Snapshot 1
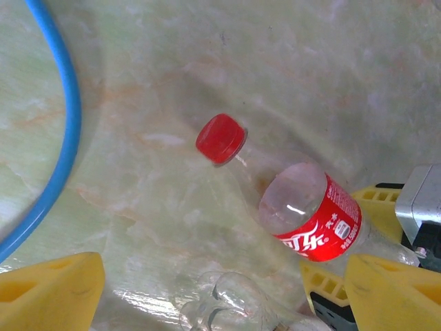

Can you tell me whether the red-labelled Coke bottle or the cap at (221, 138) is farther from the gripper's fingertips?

The red-labelled Coke bottle.

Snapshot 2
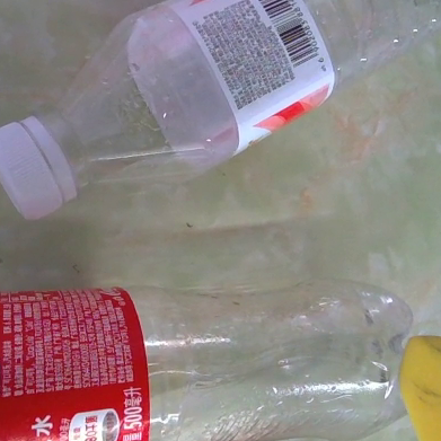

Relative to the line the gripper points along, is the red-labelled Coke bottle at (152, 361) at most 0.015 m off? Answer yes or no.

No.

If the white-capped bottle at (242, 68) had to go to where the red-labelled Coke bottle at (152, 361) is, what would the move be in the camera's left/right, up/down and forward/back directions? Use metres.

0.029 m to the left; 0.090 m down; 0.021 m back.

